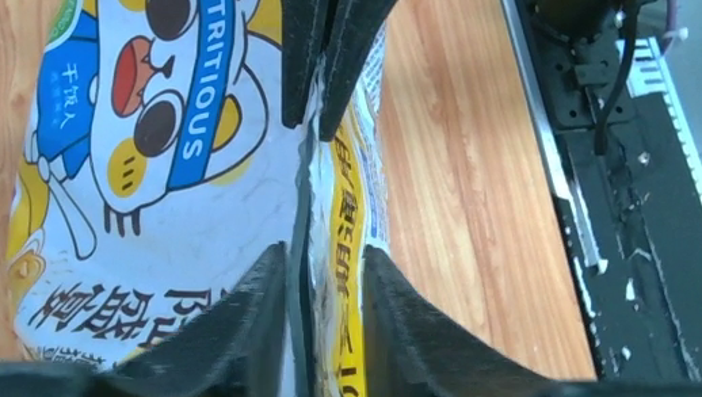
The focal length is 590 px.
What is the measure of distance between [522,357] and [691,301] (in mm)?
140

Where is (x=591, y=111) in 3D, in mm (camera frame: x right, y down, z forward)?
(187, -68, 461)

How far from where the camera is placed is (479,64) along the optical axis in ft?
1.520

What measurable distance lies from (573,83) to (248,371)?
445mm

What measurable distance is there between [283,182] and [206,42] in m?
0.072

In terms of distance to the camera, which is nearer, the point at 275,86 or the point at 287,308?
the point at 287,308

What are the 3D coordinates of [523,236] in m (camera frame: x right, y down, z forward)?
(0.125, 0.027, 0.430)

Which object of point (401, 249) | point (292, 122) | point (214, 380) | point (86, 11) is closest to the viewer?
point (214, 380)

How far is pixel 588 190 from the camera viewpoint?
1.473ft

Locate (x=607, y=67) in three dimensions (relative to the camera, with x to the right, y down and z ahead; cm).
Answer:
(20.5, -10.6, 47.3)

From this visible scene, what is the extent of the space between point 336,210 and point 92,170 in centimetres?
11.7

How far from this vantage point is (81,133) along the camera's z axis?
0.241 m

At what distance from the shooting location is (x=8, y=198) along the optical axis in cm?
37.1

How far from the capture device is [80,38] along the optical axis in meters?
0.247

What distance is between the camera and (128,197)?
21.7cm

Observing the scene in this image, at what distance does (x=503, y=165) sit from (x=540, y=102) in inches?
2.57

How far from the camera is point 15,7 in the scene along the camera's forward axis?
1.335 feet

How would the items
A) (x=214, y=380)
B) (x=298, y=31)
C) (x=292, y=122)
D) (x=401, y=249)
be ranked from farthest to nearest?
(x=401, y=249), (x=292, y=122), (x=298, y=31), (x=214, y=380)

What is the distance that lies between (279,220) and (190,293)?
4.5cm

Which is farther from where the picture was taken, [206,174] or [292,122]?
[206,174]

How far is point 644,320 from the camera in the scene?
42.7cm

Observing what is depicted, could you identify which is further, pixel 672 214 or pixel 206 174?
pixel 672 214

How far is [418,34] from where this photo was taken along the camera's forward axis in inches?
18.15
